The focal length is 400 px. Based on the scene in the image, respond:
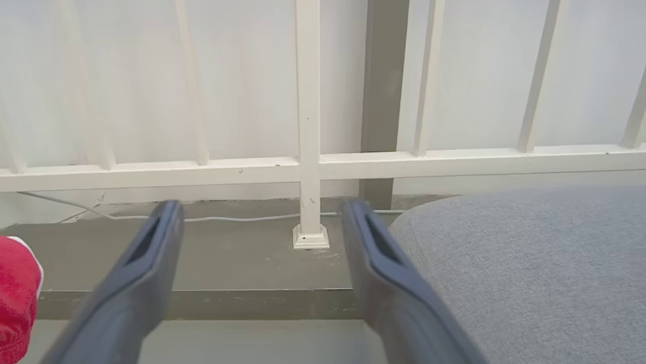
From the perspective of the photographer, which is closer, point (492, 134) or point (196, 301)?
point (196, 301)

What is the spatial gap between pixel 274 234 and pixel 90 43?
0.615 meters

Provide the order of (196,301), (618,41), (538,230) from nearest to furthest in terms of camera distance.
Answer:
(538,230), (196,301), (618,41)

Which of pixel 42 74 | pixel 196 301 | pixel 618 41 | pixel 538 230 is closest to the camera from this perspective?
pixel 538 230

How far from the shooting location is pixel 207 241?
83.3 cm

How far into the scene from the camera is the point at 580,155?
0.791 m

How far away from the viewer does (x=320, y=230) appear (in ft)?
2.732

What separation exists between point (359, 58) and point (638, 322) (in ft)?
2.471

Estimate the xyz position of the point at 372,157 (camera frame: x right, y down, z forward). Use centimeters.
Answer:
(8.8, -4.6, 78.0)

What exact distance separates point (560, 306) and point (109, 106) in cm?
95.2

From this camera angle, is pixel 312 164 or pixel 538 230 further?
pixel 312 164

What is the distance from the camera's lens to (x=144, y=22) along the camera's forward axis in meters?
0.839

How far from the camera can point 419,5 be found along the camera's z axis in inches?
33.54

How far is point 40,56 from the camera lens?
0.832 metres

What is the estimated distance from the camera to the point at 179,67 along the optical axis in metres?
0.884

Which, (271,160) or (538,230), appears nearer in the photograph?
(538,230)

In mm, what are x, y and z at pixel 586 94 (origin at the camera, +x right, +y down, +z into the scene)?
(593, -200, 1021)

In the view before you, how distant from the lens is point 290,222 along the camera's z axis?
91.1cm

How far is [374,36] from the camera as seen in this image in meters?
0.845

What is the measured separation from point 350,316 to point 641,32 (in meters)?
0.873

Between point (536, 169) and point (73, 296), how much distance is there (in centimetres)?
88.5

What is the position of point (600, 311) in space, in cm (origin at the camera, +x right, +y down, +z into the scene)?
(19.4, 9.2, 31.8)

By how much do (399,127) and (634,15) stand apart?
1.747 ft
